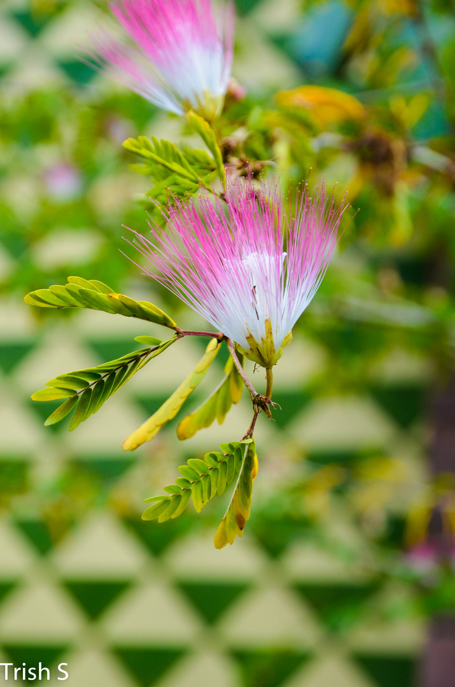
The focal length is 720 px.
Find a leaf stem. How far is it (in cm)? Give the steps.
Position in the image: (119, 367)
Edges: (74, 394), (176, 337)
Size in the image = √((176 − 74)² + (394 − 337)²) = 117 px
True size ≈ 3.5 cm
Distance = focal length × true size / size in the image = 720 × 3.5 / 117 = 21.5 cm
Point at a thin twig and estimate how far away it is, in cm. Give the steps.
Position in the image: (242, 371)
Edges: (228, 338), (255, 400)
Size in the image = √((255 − 228)² + (400 − 338)²) = 68 px
True size ≈ 1.9 cm
Distance = focal length × true size / size in the image = 720 × 1.9 / 68 = 20.1 cm
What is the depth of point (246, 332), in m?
0.215
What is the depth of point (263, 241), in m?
0.217
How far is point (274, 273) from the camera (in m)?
0.217
